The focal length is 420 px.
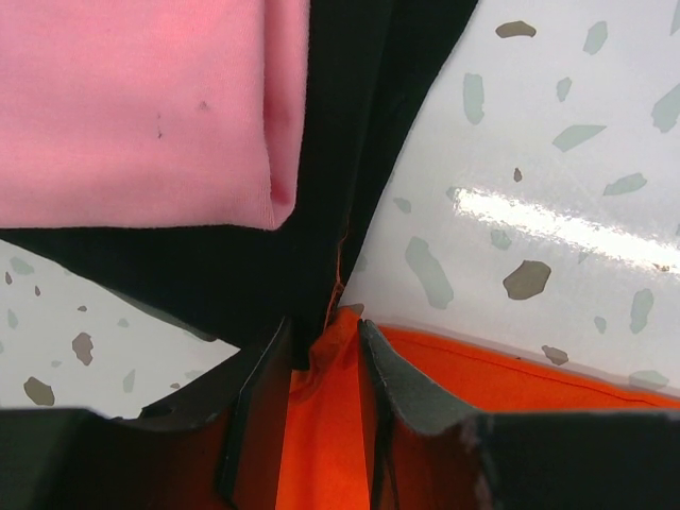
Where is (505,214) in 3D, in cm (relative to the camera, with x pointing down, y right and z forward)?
(-1.8, 6.3, 16.4)

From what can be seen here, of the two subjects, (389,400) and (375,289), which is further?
(375,289)

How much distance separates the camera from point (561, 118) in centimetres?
15.6

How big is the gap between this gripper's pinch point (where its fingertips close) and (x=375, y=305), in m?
0.036

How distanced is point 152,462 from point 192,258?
0.350 feet

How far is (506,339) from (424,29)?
0.408 ft

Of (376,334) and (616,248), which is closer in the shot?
(376,334)

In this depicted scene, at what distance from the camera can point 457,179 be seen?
0.165 meters

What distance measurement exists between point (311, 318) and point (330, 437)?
66 millimetres

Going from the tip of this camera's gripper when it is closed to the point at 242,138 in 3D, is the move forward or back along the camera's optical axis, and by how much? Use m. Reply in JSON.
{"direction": "back", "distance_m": 0.043}

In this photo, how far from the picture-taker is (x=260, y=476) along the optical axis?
3.54 inches

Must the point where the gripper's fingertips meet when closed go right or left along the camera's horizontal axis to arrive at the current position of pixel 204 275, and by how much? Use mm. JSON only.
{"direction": "left", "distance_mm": 42}

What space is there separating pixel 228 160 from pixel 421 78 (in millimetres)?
88

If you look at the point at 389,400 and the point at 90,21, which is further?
the point at 90,21

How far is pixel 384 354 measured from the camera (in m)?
0.106

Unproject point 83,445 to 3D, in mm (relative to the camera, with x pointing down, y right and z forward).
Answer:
(16, -22, 34)

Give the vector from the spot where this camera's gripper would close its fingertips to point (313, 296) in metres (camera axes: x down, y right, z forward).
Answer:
(-0.010, -0.004, 0.003)

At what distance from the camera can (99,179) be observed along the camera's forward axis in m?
0.112

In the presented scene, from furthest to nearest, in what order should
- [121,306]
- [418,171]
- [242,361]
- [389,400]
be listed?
1. [121,306]
2. [418,171]
3. [242,361]
4. [389,400]

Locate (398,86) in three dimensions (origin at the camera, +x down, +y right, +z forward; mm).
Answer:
(-63, 19, 152)

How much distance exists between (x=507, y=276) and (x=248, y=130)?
0.116m

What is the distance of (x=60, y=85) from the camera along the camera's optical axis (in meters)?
0.115

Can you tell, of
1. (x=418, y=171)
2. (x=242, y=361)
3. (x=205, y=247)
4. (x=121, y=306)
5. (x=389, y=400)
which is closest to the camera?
(x=389, y=400)

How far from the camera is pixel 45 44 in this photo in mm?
117

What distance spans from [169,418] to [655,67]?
0.188 meters

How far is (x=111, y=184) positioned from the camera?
4.43 inches

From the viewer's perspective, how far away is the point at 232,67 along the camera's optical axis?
0.108m
